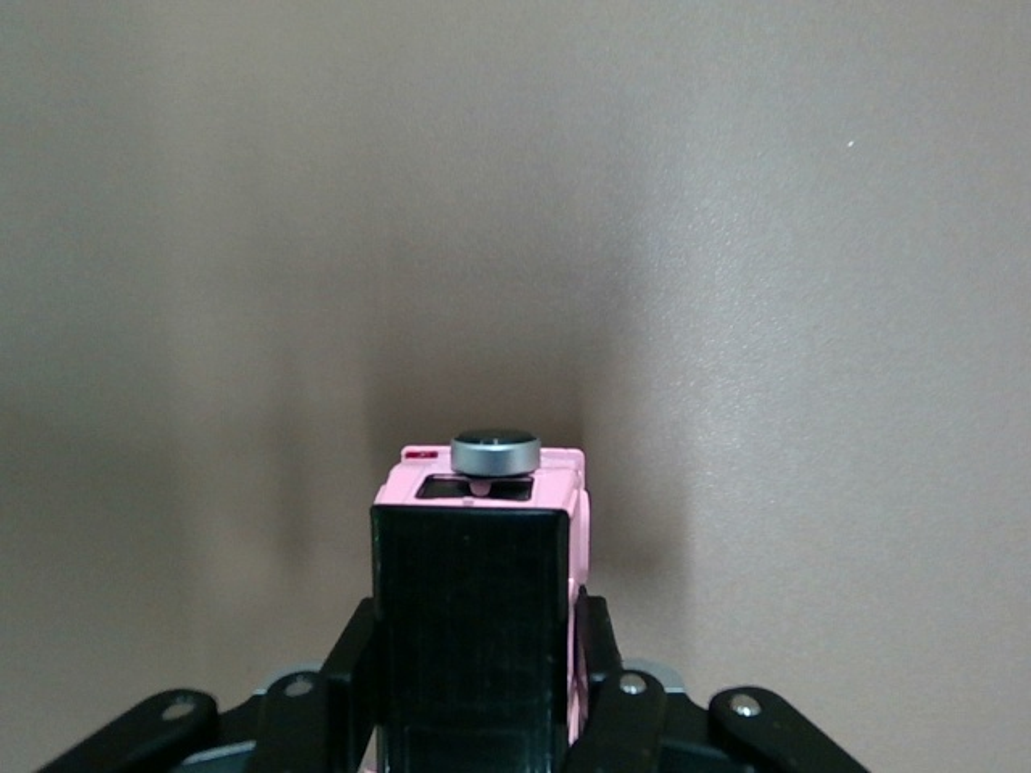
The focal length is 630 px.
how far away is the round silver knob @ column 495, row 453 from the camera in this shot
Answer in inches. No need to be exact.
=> 6 inches
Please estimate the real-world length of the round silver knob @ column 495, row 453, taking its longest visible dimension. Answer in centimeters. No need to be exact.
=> 2 centimeters
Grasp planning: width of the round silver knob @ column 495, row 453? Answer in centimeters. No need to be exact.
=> 1 centimeter
